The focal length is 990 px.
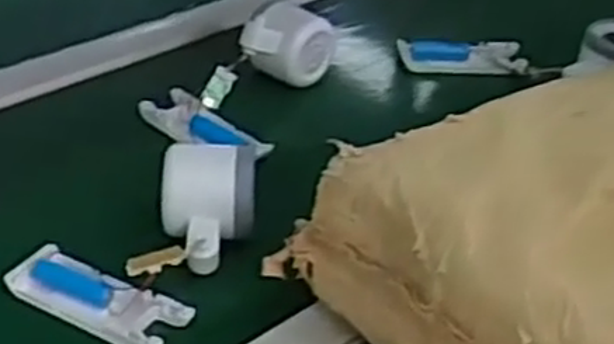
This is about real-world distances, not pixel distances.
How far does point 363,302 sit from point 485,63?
1.166ft

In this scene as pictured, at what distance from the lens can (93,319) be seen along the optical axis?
0.55 metres

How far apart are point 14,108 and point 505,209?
0.40m

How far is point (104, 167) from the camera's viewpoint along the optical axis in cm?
67.2

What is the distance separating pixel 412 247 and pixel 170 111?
29.6cm

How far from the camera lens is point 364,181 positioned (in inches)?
19.87

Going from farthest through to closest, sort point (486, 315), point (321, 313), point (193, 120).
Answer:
point (193, 120) > point (321, 313) > point (486, 315)

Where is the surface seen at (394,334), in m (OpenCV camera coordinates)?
(0.044, 0.083, 0.499)

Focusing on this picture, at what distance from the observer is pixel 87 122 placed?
0.71 m

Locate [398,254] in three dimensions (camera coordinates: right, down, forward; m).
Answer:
(0.045, 0.041, 0.489)

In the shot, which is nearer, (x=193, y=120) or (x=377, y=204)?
(x=377, y=204)

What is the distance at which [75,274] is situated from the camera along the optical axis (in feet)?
1.85

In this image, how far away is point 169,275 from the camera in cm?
57.8

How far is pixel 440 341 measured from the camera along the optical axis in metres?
0.47

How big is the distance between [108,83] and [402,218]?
340 millimetres

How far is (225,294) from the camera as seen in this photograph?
57.3 centimetres

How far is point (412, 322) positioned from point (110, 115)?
1.064ft

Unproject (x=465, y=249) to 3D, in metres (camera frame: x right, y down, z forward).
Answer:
(0.074, 0.036, 0.461)

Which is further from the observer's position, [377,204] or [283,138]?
[283,138]

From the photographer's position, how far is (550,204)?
45.0cm

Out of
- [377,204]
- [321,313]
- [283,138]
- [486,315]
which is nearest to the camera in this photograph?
[486,315]

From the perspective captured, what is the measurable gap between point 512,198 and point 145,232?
0.25 m

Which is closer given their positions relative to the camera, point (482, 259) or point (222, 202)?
point (482, 259)
